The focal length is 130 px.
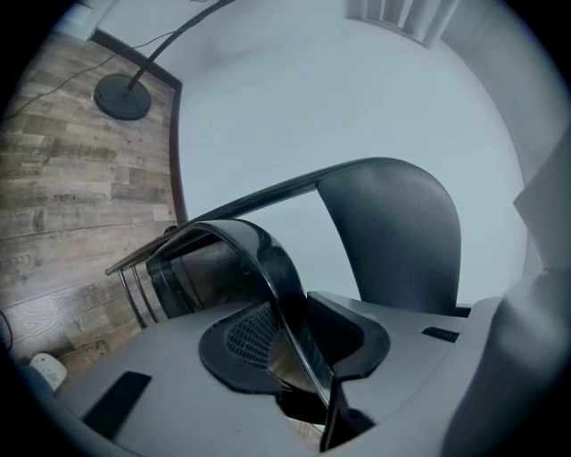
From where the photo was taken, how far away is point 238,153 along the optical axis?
1.853 feet

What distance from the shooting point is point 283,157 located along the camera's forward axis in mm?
519

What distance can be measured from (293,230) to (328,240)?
5.50 inches

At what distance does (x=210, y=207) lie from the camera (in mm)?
618

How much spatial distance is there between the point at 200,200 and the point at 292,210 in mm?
496

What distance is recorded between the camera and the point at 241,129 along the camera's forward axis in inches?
21.83

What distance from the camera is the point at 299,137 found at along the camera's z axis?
497 millimetres

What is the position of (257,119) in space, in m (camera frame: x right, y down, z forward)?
(-0.144, -0.517, 0.532)

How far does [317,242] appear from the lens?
20.10 inches

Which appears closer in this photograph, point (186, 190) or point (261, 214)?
point (261, 214)

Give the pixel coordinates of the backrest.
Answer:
[393, 232]

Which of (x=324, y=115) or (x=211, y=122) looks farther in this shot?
(x=211, y=122)

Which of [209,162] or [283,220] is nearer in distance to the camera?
[283,220]

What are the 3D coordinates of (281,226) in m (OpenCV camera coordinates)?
(-0.025, -0.006, 0.538)

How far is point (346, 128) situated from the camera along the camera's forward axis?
1.478 feet

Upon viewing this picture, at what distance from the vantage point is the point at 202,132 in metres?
0.614

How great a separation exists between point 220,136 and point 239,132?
11.9 cm

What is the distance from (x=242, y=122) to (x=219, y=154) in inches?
7.72
